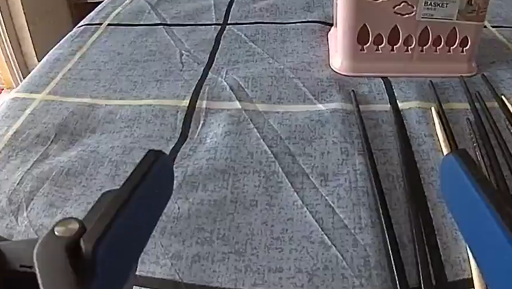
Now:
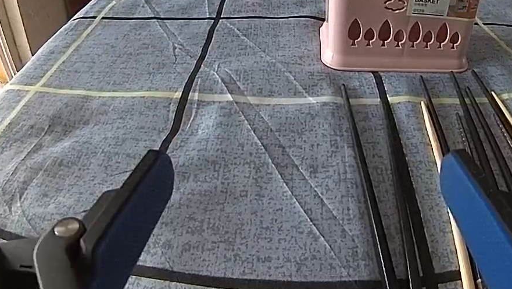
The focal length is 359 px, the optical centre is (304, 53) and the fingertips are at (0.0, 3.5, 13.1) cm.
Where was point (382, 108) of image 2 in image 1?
[392, 114]
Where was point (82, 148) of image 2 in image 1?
[89, 158]
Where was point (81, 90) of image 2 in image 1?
[87, 98]
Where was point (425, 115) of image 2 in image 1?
[435, 120]
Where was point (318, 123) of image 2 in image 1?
[329, 130]
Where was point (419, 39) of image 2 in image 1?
[428, 44]
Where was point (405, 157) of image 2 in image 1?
[416, 164]
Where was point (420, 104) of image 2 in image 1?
[430, 110]
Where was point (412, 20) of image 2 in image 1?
[422, 25]
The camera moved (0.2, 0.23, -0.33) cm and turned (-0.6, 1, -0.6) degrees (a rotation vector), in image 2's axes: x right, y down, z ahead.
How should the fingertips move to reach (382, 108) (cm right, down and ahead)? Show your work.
In image 1: (392, 114)
Lens distortion: small
Without the rotation = (392, 114) rotated by (0.6, -1, 0.6) degrees = (385, 111)
Disparity in x = 385 − 382 = 3 px, too small to triangulate
Depth ≈ 27.5 cm
Right of the camera ≈ 6.1 cm
Down from the camera ≈ 4.3 cm
From the fingertips = (right, down, depth) − fingertips = (6.1, 4.3, 27.5) − (0.0, 3.5, 13.1) = (6.1, 0.8, 14.4) cm
Is that point where the fingertips would close? no
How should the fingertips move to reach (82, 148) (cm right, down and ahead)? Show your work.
In image 1: (89, 158)
Lens distortion: too large to triangulate
Depth ≈ 21.9 cm
Right of the camera ≈ -16.2 cm
Down from the camera ≈ 7.0 cm
From the fingertips = (right, down, depth) − fingertips = (-16.2, 7.0, 21.9) − (0.0, 3.5, 13.1) = (-16.2, 3.5, 8.8) cm
Is that point where the fingertips would close? no
